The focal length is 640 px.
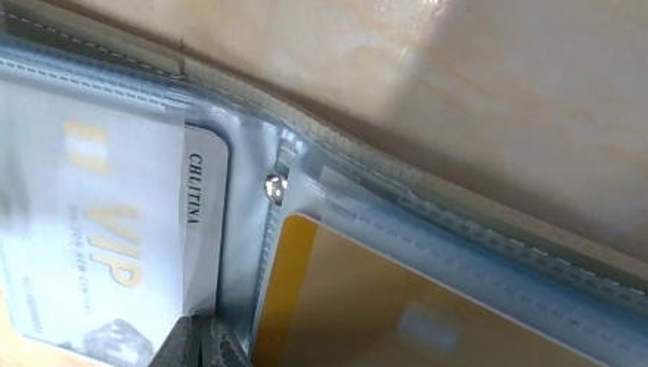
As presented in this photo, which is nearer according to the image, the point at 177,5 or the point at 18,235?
the point at 177,5

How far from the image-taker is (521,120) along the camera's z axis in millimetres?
90

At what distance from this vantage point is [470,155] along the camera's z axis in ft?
0.314

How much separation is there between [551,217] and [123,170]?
0.072 m

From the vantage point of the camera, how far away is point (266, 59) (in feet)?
0.336

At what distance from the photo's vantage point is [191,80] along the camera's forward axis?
0.352 feet

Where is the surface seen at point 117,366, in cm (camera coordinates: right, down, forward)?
(-5.4, 4.8, 15.8)

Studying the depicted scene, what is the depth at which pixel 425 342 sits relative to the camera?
3.97 inches

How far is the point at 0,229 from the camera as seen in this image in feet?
0.446

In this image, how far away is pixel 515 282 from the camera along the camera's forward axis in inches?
3.54

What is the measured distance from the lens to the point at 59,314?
0.493 ft

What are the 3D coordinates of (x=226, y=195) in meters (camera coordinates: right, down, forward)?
(-0.017, 0.002, 0.113)

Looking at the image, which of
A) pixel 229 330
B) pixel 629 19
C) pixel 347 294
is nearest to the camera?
pixel 629 19

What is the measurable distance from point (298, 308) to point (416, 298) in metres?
0.021

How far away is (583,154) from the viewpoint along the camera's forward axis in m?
0.089

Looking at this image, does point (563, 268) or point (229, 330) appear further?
point (229, 330)

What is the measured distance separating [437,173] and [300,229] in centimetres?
2.2

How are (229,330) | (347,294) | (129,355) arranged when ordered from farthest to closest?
(129,355)
(229,330)
(347,294)

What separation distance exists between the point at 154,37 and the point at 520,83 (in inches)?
2.37

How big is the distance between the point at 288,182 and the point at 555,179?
1.48 inches

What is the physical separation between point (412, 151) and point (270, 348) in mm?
46

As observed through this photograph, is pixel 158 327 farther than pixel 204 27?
Yes

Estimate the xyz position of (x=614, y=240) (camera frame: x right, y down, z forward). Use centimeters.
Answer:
(3.9, 0.8, 9.3)
